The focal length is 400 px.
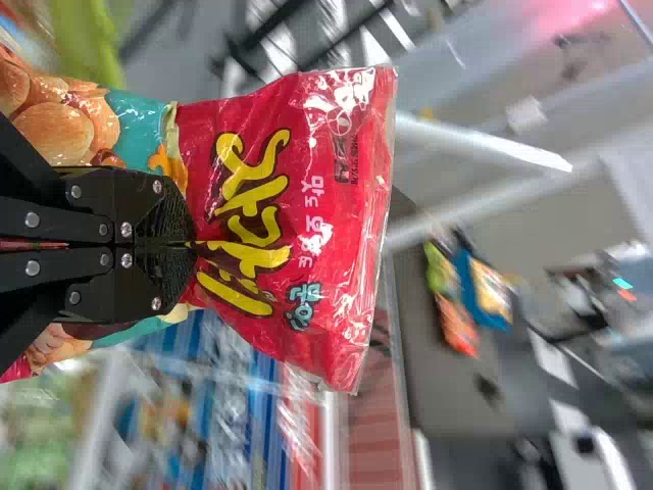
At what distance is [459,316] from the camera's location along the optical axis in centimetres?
128.5

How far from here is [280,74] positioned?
2524mm

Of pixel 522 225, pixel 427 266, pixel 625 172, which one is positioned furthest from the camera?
pixel 522 225

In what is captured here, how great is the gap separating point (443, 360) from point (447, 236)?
1.645ft

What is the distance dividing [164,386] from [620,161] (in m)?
0.52

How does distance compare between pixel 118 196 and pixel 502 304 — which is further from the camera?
pixel 502 304

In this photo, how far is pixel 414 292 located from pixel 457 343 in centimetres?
21.7

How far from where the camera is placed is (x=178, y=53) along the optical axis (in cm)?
188.2

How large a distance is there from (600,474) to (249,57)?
379.6 centimetres

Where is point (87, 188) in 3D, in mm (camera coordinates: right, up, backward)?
(-70, 16, -114)

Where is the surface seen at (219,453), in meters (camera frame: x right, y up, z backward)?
(-0.111, -0.212, -0.400)

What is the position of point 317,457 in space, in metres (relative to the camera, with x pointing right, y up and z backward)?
(-0.014, -0.234, -0.433)

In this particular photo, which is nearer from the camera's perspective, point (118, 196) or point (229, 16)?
point (118, 196)

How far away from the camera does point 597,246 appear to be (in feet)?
5.88

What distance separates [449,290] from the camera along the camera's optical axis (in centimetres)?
129.3

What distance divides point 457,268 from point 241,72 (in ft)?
5.26

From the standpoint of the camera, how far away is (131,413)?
0.44 m

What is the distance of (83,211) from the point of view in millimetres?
117

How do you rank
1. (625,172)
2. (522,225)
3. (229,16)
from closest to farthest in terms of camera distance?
1. (625,172)
2. (522,225)
3. (229,16)

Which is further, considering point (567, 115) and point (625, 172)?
point (567, 115)

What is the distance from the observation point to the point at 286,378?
17.61 inches

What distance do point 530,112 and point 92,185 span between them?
1.82 m

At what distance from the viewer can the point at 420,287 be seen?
1221 mm
